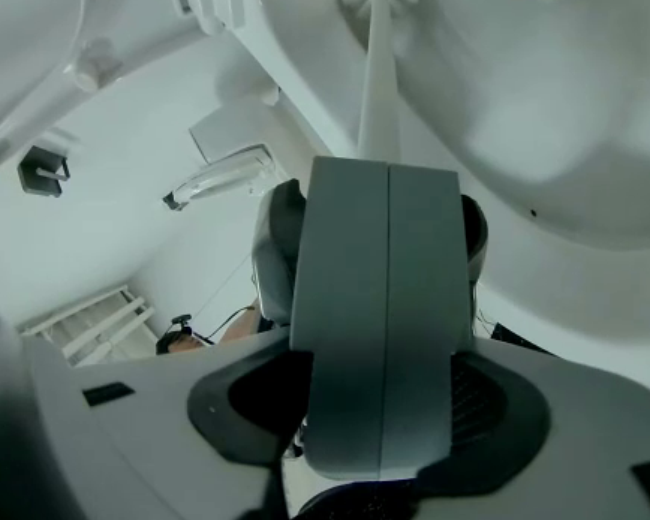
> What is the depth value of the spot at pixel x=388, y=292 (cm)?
8.5
